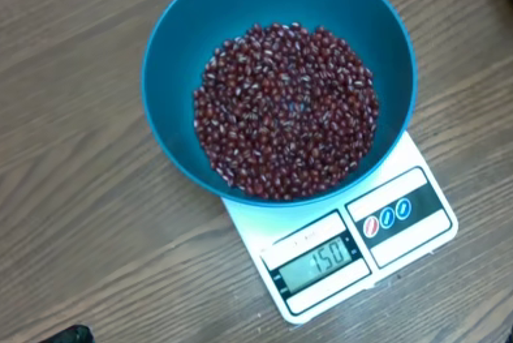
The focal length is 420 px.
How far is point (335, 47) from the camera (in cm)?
31.5
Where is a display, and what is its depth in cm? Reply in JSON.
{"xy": [317, 258], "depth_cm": 32.0}
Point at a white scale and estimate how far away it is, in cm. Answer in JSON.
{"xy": [423, 210], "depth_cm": 32.8}
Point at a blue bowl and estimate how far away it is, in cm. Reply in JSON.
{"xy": [167, 84], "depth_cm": 28.3}
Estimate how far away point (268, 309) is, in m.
0.33
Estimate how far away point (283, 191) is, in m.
0.29
